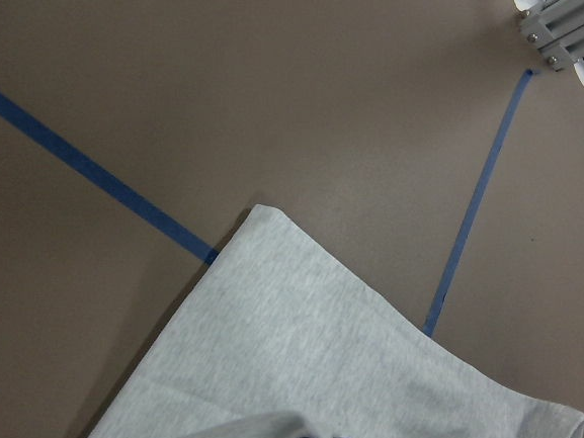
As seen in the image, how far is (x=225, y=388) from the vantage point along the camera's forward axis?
264mm

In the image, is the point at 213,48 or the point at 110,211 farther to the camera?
the point at 213,48

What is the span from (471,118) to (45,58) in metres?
0.332

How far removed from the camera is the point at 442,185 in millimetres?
381

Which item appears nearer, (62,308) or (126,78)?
(62,308)

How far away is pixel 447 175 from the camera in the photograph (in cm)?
38.5

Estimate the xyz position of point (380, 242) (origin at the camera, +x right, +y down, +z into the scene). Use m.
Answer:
(0.064, 0.017, 0.340)

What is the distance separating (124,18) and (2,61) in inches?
2.90

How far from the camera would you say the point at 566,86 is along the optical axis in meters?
0.491

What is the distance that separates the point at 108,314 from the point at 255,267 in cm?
8.6

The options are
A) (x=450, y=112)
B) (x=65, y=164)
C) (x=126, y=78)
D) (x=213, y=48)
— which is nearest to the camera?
(x=65, y=164)

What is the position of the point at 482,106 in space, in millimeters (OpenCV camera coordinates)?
(172, -102, 424)

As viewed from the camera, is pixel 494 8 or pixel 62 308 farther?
pixel 494 8

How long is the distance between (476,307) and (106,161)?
0.289m

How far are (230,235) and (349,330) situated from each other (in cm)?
9.9

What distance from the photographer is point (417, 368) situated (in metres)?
0.328

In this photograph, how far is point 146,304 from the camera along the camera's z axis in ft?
0.842

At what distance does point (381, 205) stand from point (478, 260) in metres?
0.102

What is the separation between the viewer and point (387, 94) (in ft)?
1.220

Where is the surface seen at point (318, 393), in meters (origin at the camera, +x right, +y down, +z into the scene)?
(0.016, 0.106, 0.287)

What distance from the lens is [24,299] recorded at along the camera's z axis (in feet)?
0.759

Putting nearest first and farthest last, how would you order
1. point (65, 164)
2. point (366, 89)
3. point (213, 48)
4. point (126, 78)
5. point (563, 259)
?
point (65, 164), point (126, 78), point (213, 48), point (366, 89), point (563, 259)

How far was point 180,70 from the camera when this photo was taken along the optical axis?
294 mm
